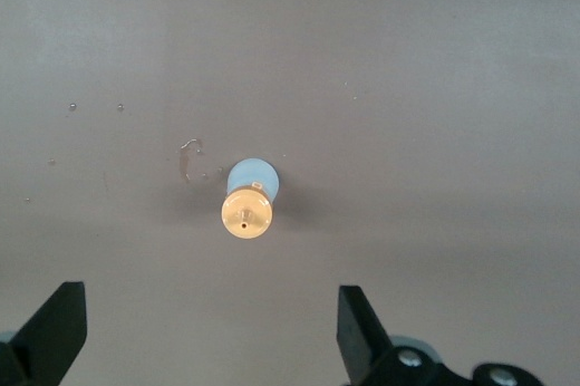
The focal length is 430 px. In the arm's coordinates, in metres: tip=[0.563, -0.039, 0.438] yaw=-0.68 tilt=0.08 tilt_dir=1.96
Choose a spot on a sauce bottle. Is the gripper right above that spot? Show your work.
Sauce bottle: at (249, 201)
Spot straight below the gripper: (256, 155)
Gap right in the picture ≈ -0.001 m
Gap up in the picture ≈ -0.029 m
Picture right, in the arm's axes = (cos(yaw), sin(yaw)) = (cos(-0.68), sin(-0.68)) = (0.778, -0.629)
Picture up, in the arm's axes = (-sin(yaw), cos(yaw)) = (0.629, 0.778)
Move = gap right × picture right + gap up × picture up = -0.001 × (0.778, -0.629) + (-0.029) × (0.629, 0.778) = (-0.019, -0.022) m
New position = tip + move = (0.563, -0.039) + (-0.019, -0.022) = (0.544, -0.061) m
Length of the move = √((-0.019)² + (-0.022)²) = 0.029 m
Lined up (within 0.02 m)? 0.029 ≥ 0.02, so no
